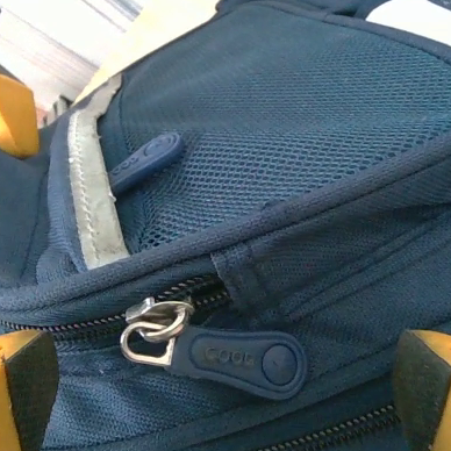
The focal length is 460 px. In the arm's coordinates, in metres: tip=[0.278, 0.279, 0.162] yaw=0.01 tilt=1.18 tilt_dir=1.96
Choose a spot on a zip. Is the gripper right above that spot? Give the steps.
Zip: at (158, 329)
Spot straight below the gripper: (281, 373)
Gap right in the image ≈ -0.020 m
Gap up in the image ≈ 0.009 m
Image right, in the arm's axes = (cos(yaw), sin(yaw)) = (cos(0.01), sin(0.01)) = (1.000, 0.010)
Image up, in the arm's axes = (-sin(yaw), cos(yaw)) = (-0.010, 1.000)
Move = gap right × image right + gap up × image up = -0.020 × (1.000, 0.010) + 0.009 × (-0.010, 1.000) = (-0.020, 0.009) m
Goal = tip + move = (0.278, 0.279) + (-0.020, 0.009) = (0.258, 0.288) m
Length of the move = √((-0.020)² + 0.009²) = 0.022 m
Lined up (within 0.02 m)? 0.022 ≥ 0.02, so no
